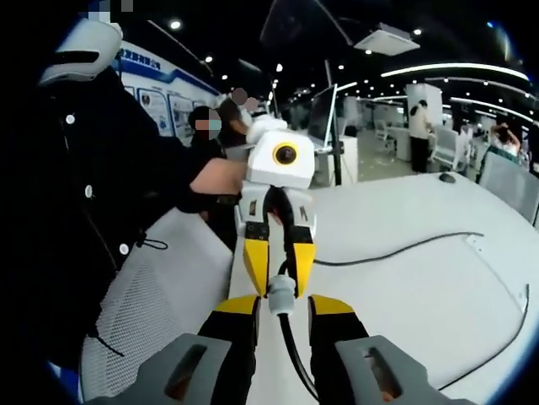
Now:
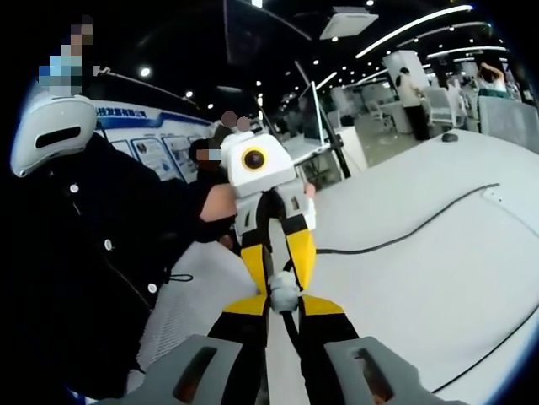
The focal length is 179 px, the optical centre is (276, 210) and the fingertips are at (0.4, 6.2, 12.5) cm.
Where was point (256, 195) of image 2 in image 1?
[265, 186]
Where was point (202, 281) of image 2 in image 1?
[176, 253]
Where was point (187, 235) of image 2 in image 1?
[169, 200]
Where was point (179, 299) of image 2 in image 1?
[148, 266]
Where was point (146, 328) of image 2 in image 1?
[108, 291]
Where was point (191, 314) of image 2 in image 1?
[159, 285]
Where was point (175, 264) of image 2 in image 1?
[150, 227]
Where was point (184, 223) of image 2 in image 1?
[172, 187]
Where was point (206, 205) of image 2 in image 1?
[200, 175]
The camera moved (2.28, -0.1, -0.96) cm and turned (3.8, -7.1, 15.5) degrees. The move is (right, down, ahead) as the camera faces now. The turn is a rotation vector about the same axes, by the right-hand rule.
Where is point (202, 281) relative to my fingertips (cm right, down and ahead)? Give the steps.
Match in image 1: (176, 253)
Lens distortion: too large to triangulate
Depth ~ 30.3 cm
Right of the camera ~ -14.3 cm
Down from the camera ~ 13.6 cm
Offset = (right, down, depth) - fingertips = (-14.3, 13.6, 30.3) - (0.4, 6.2, 12.5) = (-14.7, 7.4, 17.8) cm
Is that point where the fingertips would close? no
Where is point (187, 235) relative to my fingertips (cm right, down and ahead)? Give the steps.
Match in image 1: (169, 200)
Lens distortion: too large to triangulate
Depth ~ 31.7 cm
Right of the camera ~ -17.5 cm
Down from the camera ~ 5.0 cm
Offset = (right, down, depth) - fingertips = (-17.5, 5.0, 31.7) - (0.4, 6.2, 12.5) = (-17.9, -1.2, 19.2) cm
Is that point where the fingertips would close? no
